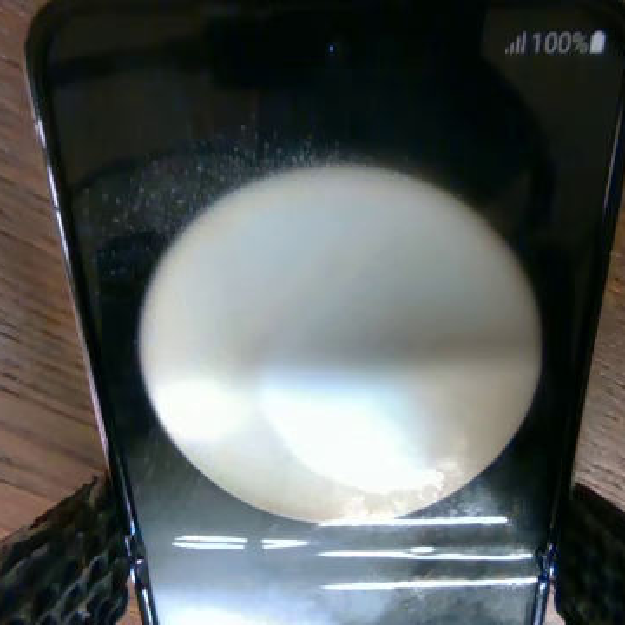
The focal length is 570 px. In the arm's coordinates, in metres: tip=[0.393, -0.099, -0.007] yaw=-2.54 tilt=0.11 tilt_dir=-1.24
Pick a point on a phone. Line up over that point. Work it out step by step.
Phone: at (200, 96)
Where the gripper would land: (347, 512)
Gap right in the picture ≈ -0.018 m
Gap up in the picture ≈ 0.066 m
Picture right, in the arm's axes = (cos(yaw), sin(yaw)) = (cos(-2.54), sin(-2.54)) = (-0.824, -0.566)
Picture up, in the arm's axes = (-sin(yaw), cos(yaw)) = (0.566, -0.824)
Move = gap right * picture right + gap up * picture up = -0.018 * (-0.824, -0.566) + 0.066 * (0.566, -0.824) = (0.052, -0.044) m
New position = tip + move = (0.393, -0.099) + (0.052, -0.044) = (0.445, -0.143) m
Distance to move = sqrt(0.052^2 + (-0.044)^2) = 0.068 m
Lined up to begin with (within 0.02 m)? 0.068 >= 0.02, so no
